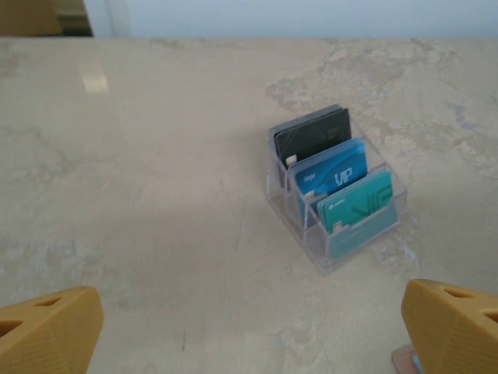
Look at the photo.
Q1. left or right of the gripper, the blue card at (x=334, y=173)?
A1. right

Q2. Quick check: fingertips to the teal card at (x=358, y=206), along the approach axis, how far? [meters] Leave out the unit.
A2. 0.173

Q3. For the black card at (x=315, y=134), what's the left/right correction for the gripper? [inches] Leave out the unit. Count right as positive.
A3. 2.5

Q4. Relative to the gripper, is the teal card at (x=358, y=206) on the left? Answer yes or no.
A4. no

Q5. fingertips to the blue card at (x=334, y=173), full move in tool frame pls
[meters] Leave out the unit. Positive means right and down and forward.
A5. [0.081, 0.043, 0.191]

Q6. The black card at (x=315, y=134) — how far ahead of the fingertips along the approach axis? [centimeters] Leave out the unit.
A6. 21.1

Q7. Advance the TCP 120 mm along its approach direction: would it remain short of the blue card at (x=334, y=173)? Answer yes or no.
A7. yes

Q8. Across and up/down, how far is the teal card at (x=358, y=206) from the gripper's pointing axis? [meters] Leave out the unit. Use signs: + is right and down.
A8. [0.101, 0.069]

